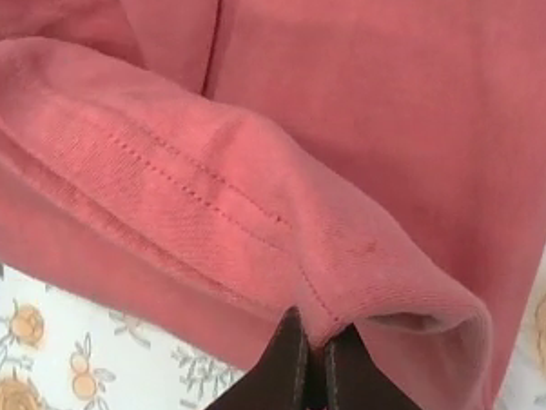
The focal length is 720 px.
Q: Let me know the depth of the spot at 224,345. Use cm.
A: About 21.0 cm from the camera.
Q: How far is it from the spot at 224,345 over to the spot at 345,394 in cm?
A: It comes to 11.8 cm.
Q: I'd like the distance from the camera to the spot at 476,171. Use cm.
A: Close to 22.3 cm.
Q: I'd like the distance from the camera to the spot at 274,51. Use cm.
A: Approximately 25.1 cm.
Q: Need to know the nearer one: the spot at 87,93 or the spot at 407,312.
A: Going with the spot at 407,312.
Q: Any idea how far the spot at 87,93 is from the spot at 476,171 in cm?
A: It comes to 12.1 cm.
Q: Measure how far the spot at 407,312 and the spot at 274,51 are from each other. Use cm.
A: I'd say 13.9 cm.
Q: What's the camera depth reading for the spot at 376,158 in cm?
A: It's roughly 23.7 cm from the lens.
